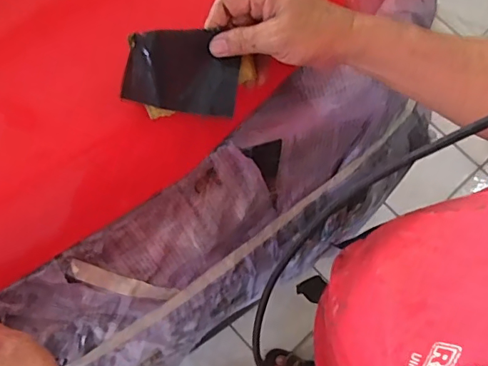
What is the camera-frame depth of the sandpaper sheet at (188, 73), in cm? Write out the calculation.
Edge pixels: (123, 73), (239, 73)
Real span across the line of sight ≈ 10.7 cm
Span in pixels = 239 − 123 = 116 px
Focal length ≈ 490 px
Depth = focal length × real span / span in pixels = 490 × 10.7 / 116 = 45.2 cm
